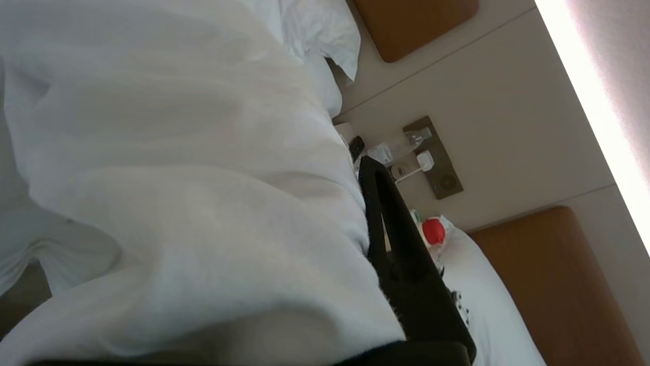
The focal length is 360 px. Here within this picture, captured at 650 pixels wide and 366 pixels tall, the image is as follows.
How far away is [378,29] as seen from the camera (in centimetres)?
102.4

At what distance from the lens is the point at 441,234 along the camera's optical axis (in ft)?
3.044

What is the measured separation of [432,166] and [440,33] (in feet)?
1.212

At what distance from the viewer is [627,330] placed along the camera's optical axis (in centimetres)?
94.2

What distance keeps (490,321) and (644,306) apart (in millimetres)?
495

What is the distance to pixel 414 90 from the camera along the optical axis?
1055mm

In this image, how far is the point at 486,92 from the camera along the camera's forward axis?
0.981 meters

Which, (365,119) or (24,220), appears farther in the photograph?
(365,119)

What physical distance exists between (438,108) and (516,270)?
50.8cm

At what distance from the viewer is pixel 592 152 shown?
0.915 meters

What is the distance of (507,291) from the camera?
0.989 meters

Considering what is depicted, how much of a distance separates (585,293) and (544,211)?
0.236 metres

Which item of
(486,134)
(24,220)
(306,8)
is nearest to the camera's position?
(24,220)

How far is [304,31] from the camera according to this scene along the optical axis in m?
0.764

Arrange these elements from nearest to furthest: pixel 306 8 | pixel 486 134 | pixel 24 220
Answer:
pixel 24 220 → pixel 306 8 → pixel 486 134

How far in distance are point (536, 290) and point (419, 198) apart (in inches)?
15.99

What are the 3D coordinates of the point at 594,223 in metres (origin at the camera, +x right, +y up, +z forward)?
(0.720, -0.108, 0.942)

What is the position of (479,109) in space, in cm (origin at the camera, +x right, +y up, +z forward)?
(43.4, 20.5, 99.7)

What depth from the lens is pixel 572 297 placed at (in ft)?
3.117

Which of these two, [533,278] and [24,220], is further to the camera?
[533,278]

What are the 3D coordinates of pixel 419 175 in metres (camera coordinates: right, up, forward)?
(0.293, 0.023, 1.098)

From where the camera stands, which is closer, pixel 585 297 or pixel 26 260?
pixel 26 260

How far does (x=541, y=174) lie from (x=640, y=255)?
1.033ft
